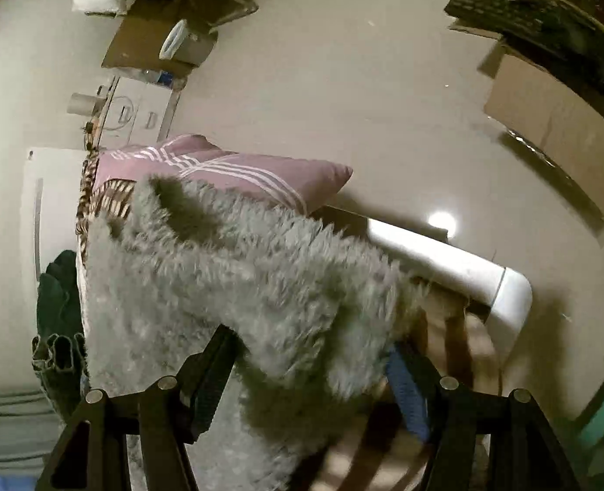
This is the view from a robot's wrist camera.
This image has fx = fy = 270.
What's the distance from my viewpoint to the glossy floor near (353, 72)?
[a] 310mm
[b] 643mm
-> b
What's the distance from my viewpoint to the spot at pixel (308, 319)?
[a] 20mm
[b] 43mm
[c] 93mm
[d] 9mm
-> c
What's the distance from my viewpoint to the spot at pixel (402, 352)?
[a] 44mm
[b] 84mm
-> b
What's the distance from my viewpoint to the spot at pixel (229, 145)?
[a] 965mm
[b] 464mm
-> a
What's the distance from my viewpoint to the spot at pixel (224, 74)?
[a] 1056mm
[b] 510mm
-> a
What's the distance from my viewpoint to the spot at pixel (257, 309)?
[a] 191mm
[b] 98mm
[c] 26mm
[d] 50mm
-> b
